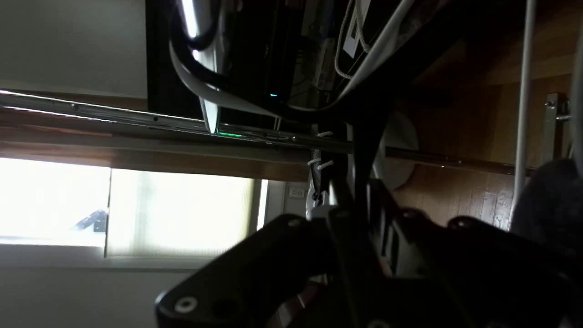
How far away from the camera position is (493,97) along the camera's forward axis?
3.568ft

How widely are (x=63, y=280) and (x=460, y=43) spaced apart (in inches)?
102.59

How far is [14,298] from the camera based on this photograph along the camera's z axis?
2.106 metres

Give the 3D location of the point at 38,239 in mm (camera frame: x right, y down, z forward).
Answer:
(-1653, 480, 2160)

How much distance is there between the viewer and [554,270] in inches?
3.77

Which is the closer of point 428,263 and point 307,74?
point 428,263

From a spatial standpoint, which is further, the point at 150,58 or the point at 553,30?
the point at 150,58

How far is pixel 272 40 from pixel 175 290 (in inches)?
77.55

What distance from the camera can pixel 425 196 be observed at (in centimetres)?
138.0

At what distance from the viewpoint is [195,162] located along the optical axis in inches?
81.97

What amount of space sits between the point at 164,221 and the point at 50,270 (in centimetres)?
74.7

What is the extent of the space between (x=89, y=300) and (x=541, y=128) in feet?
8.529

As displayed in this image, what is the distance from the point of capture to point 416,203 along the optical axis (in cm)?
143.3

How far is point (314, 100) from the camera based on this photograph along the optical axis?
189.5 cm

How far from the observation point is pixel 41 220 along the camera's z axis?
2164 mm

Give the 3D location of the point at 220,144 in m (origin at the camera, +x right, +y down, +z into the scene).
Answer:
(-0.460, -0.129, 2.074)

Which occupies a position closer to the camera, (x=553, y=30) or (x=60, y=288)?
(x=553, y=30)
